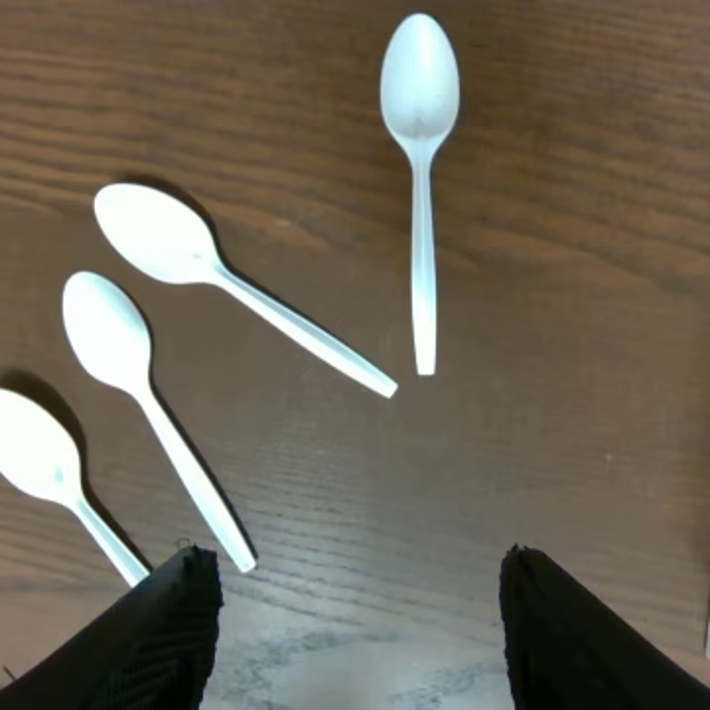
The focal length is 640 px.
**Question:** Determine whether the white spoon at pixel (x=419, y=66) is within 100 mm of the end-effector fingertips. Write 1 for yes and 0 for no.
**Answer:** 0

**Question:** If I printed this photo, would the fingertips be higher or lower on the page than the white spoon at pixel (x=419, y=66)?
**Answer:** lower

